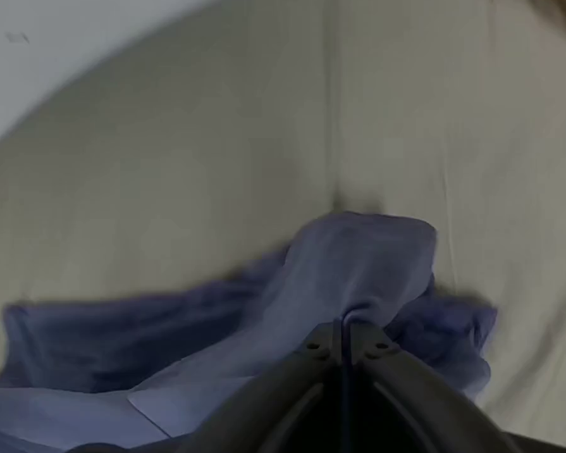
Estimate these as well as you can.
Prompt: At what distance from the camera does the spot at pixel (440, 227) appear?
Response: It's about 28.2 centimetres away.

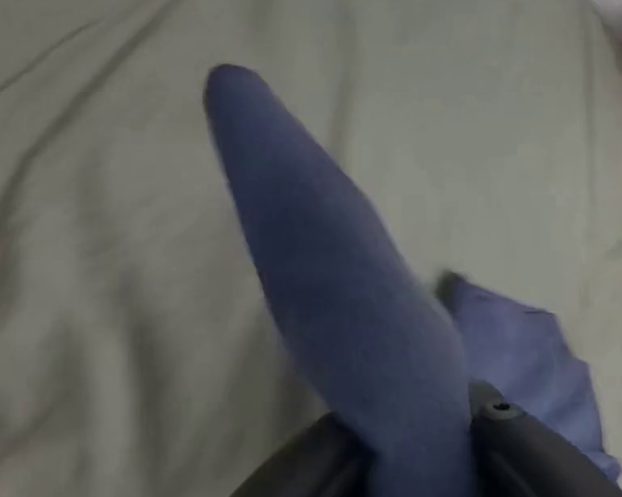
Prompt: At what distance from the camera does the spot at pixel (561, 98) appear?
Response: It's about 53.8 centimetres away.

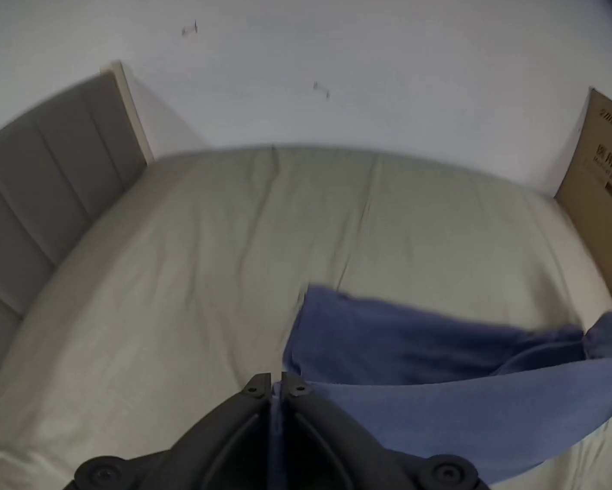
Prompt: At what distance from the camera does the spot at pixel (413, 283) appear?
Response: It's about 32.7 centimetres away.

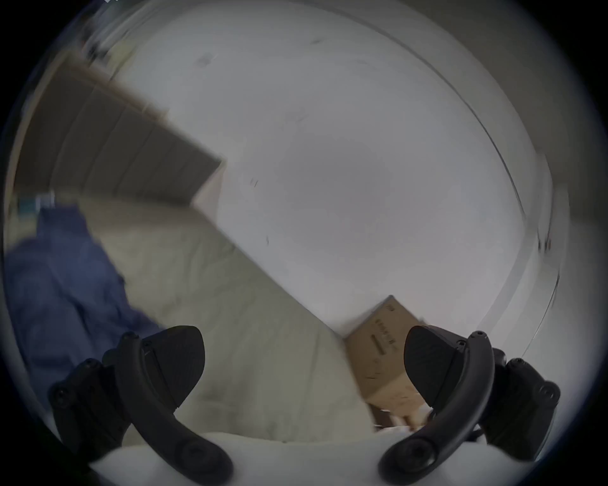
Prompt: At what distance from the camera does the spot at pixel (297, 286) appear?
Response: It's about 118.1 centimetres away.

